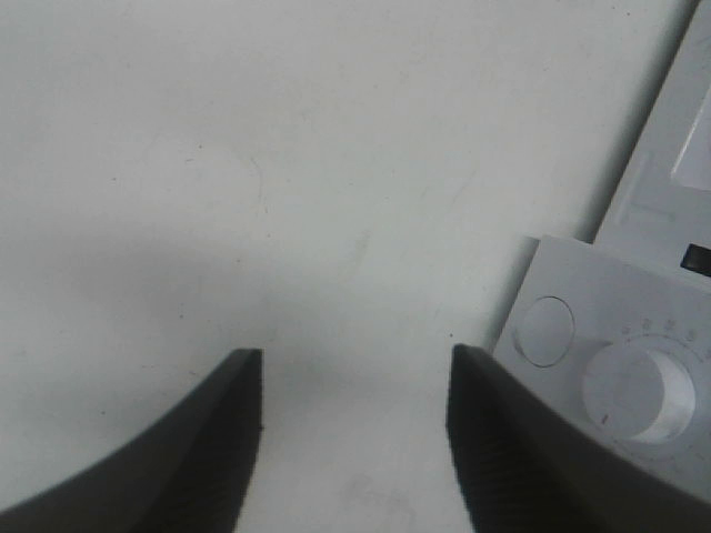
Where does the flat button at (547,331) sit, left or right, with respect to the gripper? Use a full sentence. Relative to the end effector, the flat button at (547,331) falls on the right.
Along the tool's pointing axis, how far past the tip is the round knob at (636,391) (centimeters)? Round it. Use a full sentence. Ignoring sideways offset, the round knob at (636,391) is ahead of the fingertips along the approach axis by 8 cm.
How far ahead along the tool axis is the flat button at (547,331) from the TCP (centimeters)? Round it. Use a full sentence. For the fingertips to be even with the flat button at (547,331), the arm must advance 15 cm.
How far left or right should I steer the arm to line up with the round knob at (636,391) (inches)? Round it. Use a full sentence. The lateral shift required before the jaws line up with the round knob at (636,391) is 4 in right.
